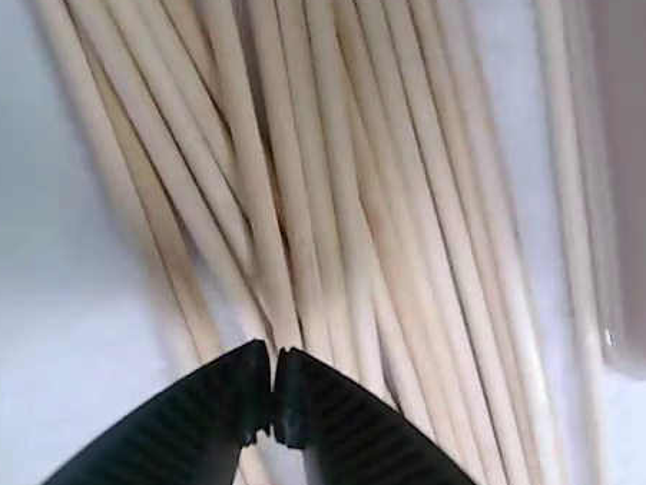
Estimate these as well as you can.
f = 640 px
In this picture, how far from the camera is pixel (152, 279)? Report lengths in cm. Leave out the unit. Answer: 13.8
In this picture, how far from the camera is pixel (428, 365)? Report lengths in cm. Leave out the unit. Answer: 15.6
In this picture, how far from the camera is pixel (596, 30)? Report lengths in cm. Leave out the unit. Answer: 15.5
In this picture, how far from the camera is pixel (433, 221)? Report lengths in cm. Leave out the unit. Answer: 15.3
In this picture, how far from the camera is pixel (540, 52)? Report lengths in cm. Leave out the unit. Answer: 15.9
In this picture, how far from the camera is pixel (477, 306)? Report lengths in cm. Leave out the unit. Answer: 15.9
